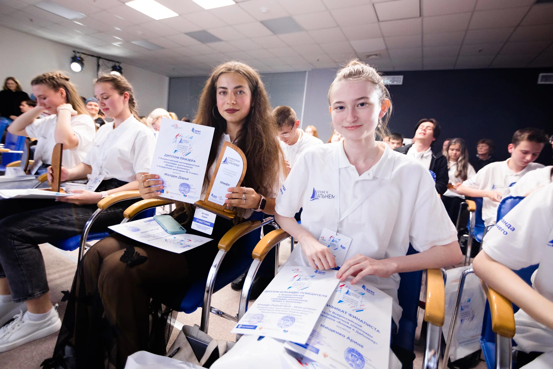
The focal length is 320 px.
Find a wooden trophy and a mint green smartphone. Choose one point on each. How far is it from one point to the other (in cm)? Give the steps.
Wooden trophy: pixel (215, 205), depth ~ 105.7 cm
Mint green smartphone: pixel (169, 224), depth ~ 115.9 cm
Difference in the image plane ~ 19.8 cm
Depth difference = 115.9 - 105.7 = 10.2 cm
Straight-line distance = sqrt(difference in the image plane**2 + depth difference**2) = sqrt(19.8**2 + 10.2**2) = 22.3 cm
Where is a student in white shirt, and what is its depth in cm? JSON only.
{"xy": [366, 195], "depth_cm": 92.1}
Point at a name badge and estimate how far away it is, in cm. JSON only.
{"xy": [335, 245], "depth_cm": 93.6}
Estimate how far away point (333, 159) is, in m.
1.008
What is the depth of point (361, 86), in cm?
91.1
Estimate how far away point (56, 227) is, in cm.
121.2
